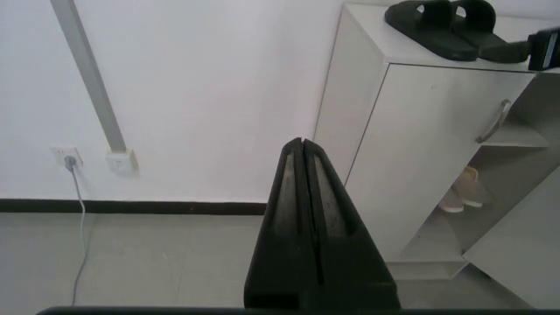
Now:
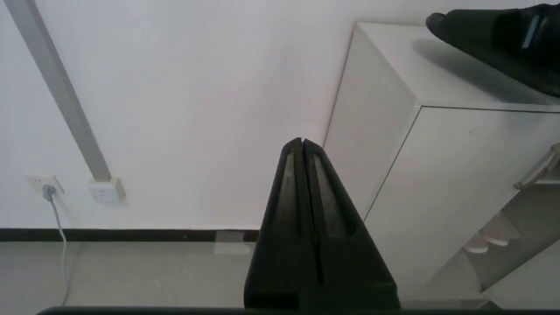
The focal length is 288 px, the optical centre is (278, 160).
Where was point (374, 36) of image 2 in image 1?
[358, 14]
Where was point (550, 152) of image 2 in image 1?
[501, 107]
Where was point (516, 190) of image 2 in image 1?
[478, 144]
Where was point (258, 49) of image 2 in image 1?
[259, 29]
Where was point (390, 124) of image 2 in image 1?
[368, 84]
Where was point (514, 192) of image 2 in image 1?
[476, 147]
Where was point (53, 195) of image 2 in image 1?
[74, 166]
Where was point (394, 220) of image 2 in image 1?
[375, 172]
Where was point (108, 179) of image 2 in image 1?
[124, 151]
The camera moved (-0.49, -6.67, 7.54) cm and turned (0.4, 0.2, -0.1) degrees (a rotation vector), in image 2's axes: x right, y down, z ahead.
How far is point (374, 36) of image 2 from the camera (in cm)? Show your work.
Same point in image 1: (358, 14)
Lens distortion: small
Without the rotation = (358, 14) rotated by (-0.4, -0.2, 0.1) degrees = (357, 17)
Disparity in y = 17 - 36 = -19 px
Pixels from centre = 17 - 160 = -143 px
Depth = (focal length * move down - pixels from centre * move ahead) / disparity = (288 * (-6.67) - (-143) * 7.54) / (-19) = (-1920.96 - (-1078.22)) / (-19) = -842.74 / (-19) = 44.4 cm
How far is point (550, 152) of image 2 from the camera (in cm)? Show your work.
Same point in image 1: (501, 107)
Lens distortion: small
Without the rotation = (501, 107) rotated by (-0.4, -0.2, 0.1) degrees = (499, 110)
Disparity in x = 499 - 550 = -51 px
Pixels from centre = 499 - 278 = 221 px
Depth = (focal length * move right - pixels from centre * move ahead) / disparity = (288 * (-0.49) - 221 * 7.54) / (-51) = (-141.12 - 1666.34) / (-51) = -1807.46 / (-51) = 35.4 cm
